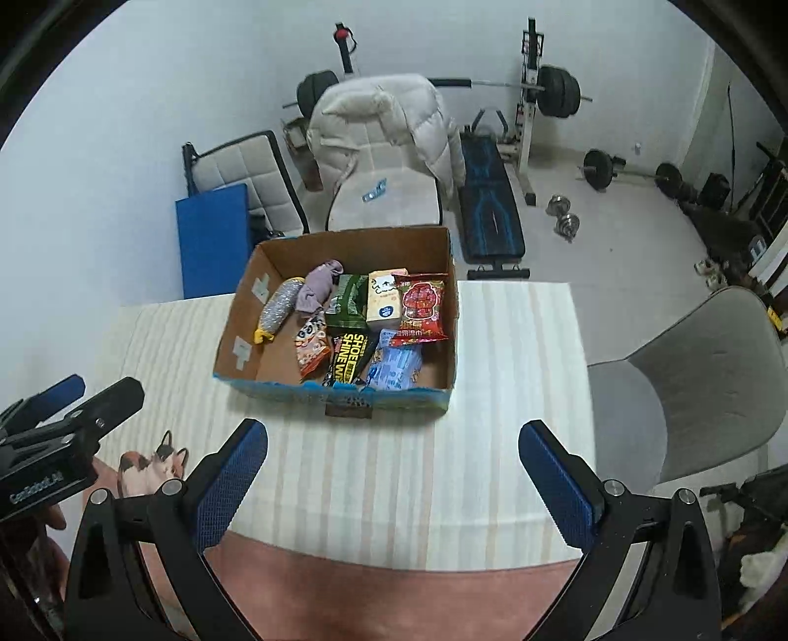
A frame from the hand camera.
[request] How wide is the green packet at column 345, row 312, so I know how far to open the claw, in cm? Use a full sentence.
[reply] The real width of the green packet at column 345, row 312 is roughly 6 centimetres.
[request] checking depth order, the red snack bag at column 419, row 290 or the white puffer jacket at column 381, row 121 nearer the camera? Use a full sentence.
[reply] Depth-wise, of the red snack bag at column 419, row 290 and the white puffer jacket at column 381, row 121, the nearer is the red snack bag.
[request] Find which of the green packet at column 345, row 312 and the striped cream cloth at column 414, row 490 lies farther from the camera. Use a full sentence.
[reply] Of the green packet at column 345, row 312 and the striped cream cloth at column 414, row 490, the more distant from the viewpoint is the green packet.
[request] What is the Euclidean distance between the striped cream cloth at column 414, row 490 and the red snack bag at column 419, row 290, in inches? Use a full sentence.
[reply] From the striped cream cloth at column 414, row 490 to the red snack bag at column 419, row 290 it is 11 inches.
